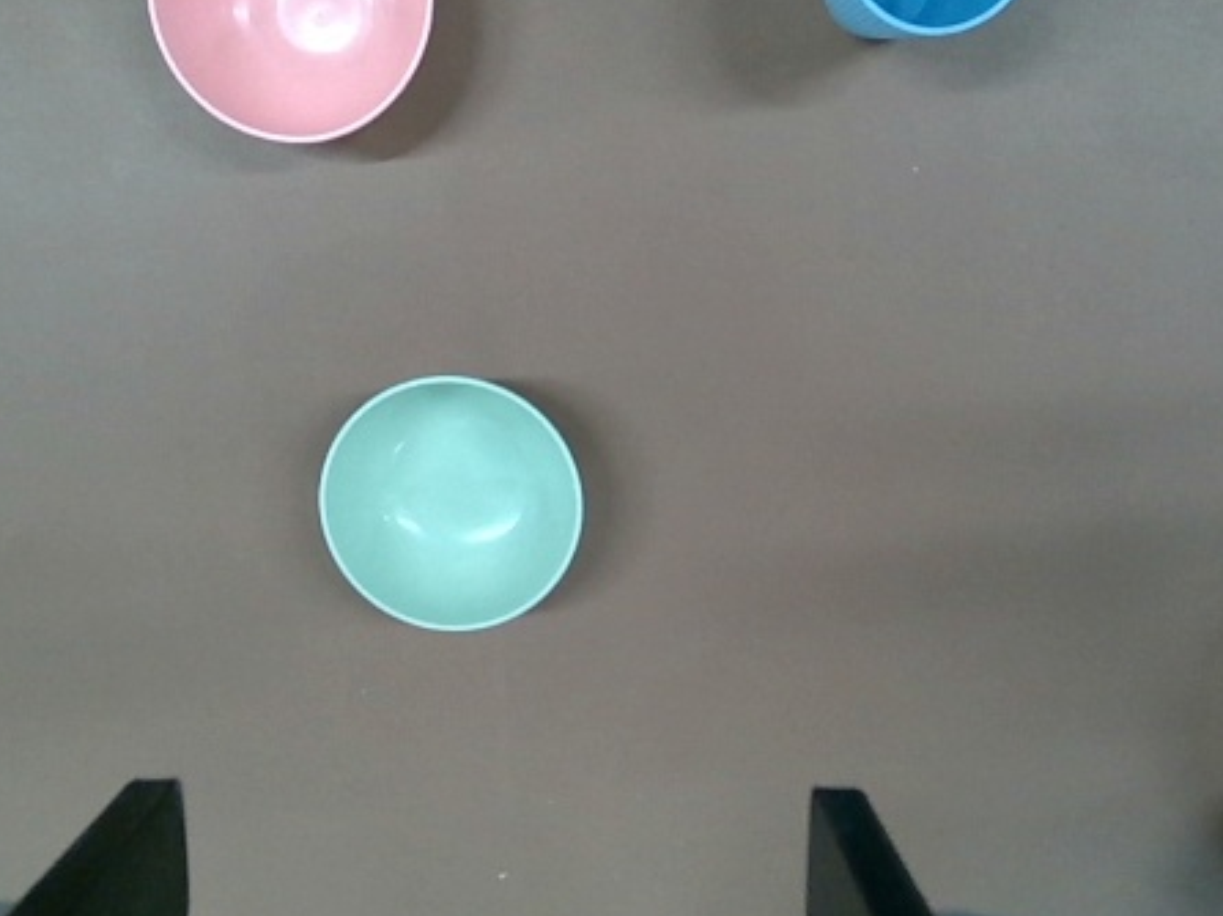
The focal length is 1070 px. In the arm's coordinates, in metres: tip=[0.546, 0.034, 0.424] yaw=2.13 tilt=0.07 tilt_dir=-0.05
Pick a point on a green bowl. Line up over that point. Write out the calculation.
Green bowl: at (451, 489)
Going straight down, the gripper lands at: (582, 396)
Offset right in the image ≈ -0.074 m
Offset up in the image ≈ -0.052 m
Image right, in the arm's axes = (cos(yaw), sin(yaw)) = (cos(2.13), sin(2.13)) = (-0.531, 0.848)
Image up, in the arm's axes = (-sin(yaw), cos(yaw)) = (-0.848, -0.531)
Move = offset right · image right + offset up · image up = -0.074 · (-0.531, 0.848) + (-0.052) · (-0.848, -0.531) = (0.083, -0.035) m
New position = tip + move = (0.546, 0.034) + (0.083, -0.035) = (0.629, -0.001) m
Distance to move = √(0.083² + (-0.035)²) = 0.090 m
Lined up before the move (within 0.02 m)? 0.090 ≥ 0.02, so no
